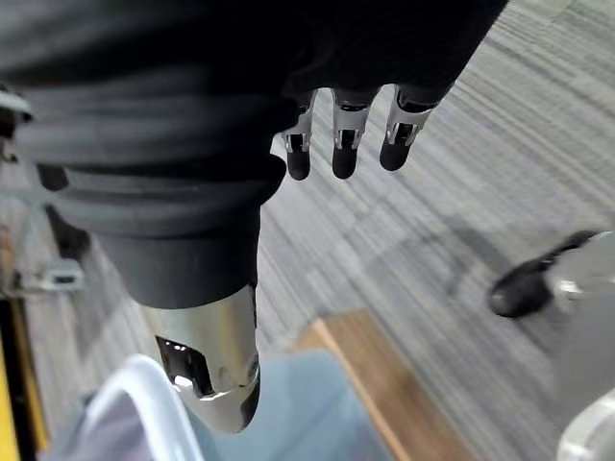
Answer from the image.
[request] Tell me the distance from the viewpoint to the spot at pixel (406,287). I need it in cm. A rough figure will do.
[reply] Somewhere near 56 cm.
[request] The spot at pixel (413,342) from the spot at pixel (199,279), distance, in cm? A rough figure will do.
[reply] approx 57 cm
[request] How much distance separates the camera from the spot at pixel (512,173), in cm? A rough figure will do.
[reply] About 49 cm from the camera.
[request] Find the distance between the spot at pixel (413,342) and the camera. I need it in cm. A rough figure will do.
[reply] Estimated at 55 cm.
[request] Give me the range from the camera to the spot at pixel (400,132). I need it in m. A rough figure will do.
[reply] Depth: 0.14 m.
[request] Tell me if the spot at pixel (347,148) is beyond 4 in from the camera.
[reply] Yes
